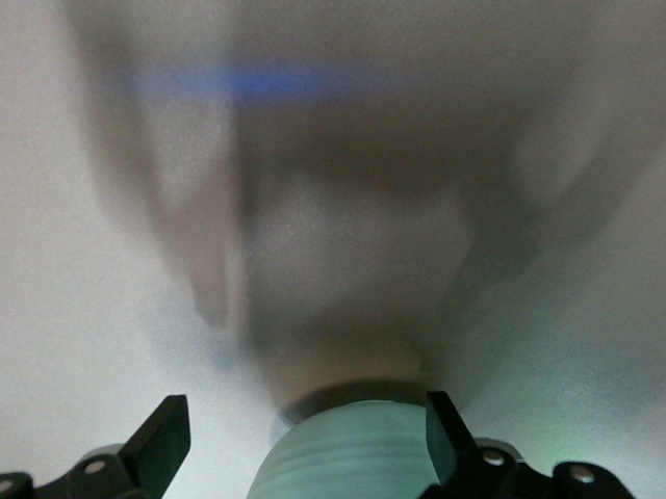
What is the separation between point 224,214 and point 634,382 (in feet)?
0.662

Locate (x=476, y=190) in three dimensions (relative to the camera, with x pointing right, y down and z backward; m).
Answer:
(0.042, -0.018, -0.121)

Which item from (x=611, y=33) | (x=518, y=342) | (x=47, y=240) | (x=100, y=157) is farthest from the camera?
(x=518, y=342)

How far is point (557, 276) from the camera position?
144mm

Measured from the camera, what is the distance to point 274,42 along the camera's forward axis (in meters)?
0.094

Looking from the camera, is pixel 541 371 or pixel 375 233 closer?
pixel 375 233

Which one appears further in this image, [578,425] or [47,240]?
[578,425]

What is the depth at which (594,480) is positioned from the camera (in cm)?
9.2

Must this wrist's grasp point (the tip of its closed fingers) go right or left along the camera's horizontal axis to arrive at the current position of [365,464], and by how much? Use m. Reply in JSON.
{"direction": "right", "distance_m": 0.022}

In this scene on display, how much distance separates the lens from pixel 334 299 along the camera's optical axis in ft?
0.500

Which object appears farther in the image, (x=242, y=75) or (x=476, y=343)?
(x=476, y=343)

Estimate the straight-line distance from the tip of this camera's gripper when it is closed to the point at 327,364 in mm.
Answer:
20

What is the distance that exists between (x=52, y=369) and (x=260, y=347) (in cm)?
10.1

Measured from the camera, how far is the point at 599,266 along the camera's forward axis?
14.1 centimetres

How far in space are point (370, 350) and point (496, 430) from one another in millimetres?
105

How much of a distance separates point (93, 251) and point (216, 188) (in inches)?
2.11

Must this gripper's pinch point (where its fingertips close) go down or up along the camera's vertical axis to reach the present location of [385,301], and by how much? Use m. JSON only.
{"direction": "up", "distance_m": 0.040}

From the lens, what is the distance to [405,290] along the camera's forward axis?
0.149m

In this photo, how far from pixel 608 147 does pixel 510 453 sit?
0.288 ft

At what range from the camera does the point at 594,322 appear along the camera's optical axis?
161 millimetres

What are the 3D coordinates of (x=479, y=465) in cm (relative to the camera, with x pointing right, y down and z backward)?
(3.6, 5.4, -10.1)

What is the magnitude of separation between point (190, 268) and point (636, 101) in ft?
0.463

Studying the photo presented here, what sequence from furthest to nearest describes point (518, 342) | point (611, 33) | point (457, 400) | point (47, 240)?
1. point (457, 400)
2. point (518, 342)
3. point (47, 240)
4. point (611, 33)

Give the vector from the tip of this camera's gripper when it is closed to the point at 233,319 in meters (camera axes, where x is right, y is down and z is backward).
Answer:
(-0.030, -0.033, 0.004)

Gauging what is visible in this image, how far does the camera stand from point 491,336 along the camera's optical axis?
16.7cm

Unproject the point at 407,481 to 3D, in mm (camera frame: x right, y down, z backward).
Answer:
(26, 82, -142)

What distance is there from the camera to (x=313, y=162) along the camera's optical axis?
0.116 m
